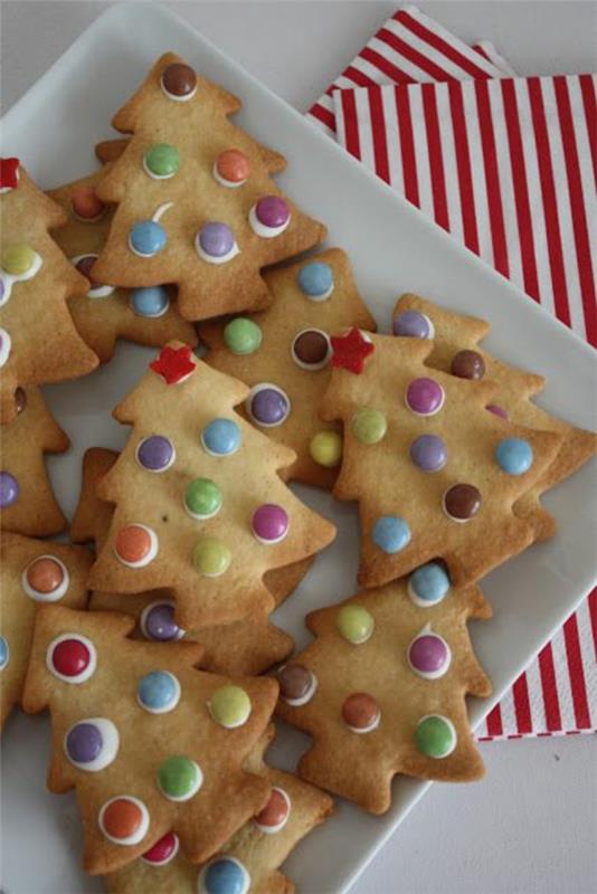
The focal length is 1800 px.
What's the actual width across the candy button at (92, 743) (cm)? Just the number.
1.3
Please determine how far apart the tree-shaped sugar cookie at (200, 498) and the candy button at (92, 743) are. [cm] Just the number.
6.8
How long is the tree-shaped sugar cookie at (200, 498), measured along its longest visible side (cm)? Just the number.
7.4
